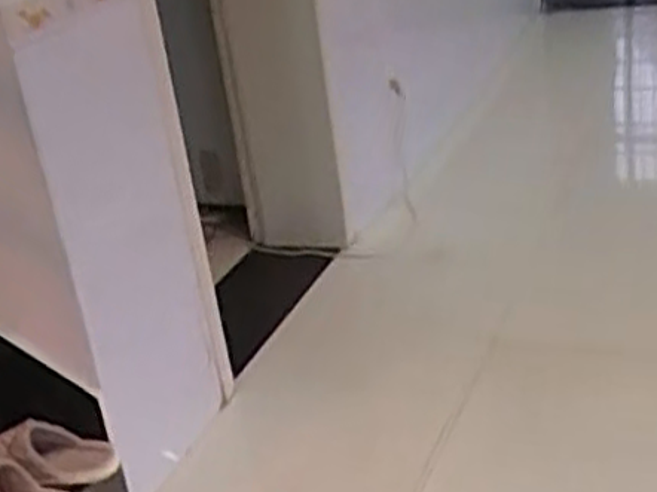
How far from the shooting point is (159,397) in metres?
2.219

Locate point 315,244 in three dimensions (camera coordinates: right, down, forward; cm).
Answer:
(-3.7, -0.4, 296.5)

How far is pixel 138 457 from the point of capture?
224.5 centimetres

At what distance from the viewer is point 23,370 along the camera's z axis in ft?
6.166

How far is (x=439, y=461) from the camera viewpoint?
2243 millimetres

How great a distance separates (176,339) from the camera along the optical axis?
2198 mm

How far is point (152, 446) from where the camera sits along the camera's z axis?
7.374ft

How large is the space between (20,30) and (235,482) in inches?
38.73

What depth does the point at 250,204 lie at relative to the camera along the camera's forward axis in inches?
117.59

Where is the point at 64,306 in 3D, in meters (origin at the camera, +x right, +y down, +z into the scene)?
(-0.486, 0.112, 1.856)

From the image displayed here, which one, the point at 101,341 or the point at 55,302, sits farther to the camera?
the point at 101,341

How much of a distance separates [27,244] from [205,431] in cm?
67.5

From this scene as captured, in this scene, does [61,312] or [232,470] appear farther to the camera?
[232,470]

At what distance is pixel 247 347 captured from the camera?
2763 mm

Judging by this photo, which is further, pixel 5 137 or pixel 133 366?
pixel 133 366

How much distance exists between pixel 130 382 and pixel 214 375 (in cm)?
21.0

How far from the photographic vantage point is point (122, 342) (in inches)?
85.15

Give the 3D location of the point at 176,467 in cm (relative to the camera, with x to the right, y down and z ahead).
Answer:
(-33.1, 48.2, 219.6)

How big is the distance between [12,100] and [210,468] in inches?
34.87

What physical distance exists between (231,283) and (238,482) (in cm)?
95.5

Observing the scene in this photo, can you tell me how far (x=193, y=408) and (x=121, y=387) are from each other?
16.8 centimetres
